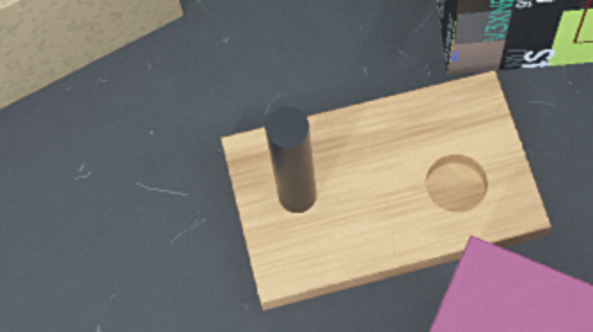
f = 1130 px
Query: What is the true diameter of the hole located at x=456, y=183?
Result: roughly 1 in
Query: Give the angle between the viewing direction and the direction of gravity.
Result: roughly 23 degrees
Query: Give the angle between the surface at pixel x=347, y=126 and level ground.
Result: roughly 0 degrees
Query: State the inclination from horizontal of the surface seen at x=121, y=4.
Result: roughly 90 degrees
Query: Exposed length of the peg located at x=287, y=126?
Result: roughly 3 in
